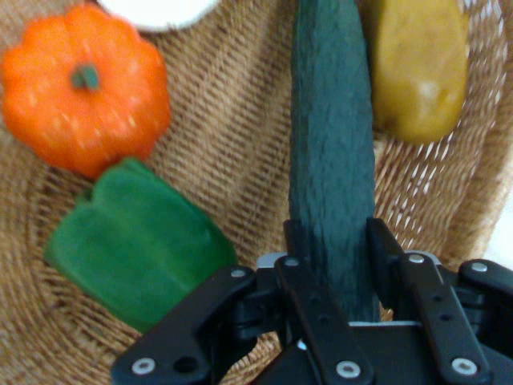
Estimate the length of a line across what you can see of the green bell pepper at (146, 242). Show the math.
True size ≈ 5.8 cm
Edge pixels: (99, 303), (183, 197)
Size in the image = √((183 - 99)² + (303 - 197)²) = 135 px
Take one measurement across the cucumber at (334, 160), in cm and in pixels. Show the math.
True size ≈ 3.4 cm
Edge pixels: (291, 162), (373, 159)
Size in the image = √((373 - 291)² + (162 - 159)²) = 82 px
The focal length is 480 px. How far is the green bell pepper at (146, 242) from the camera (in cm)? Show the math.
Distance = focal length · true size / size in the image = 480 · 5.8 / 135 = 20.6 cm
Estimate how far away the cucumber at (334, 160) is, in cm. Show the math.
Distance = focal length · true size / size in the image = 480 · 3.4 / 82 = 19.9 cm
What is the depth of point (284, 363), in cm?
10.6
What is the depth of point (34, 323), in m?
0.260
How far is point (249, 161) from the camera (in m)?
0.287
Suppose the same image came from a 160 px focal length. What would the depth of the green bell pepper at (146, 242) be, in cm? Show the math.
Distance = focal length · true size / size in the image = 160 · 5.8 / 135 = 6.9 cm
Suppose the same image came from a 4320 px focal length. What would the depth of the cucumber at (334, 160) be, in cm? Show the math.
Distance = focal length · true size / size in the image = 4320 · 3.4 / 82 = 179.1 cm
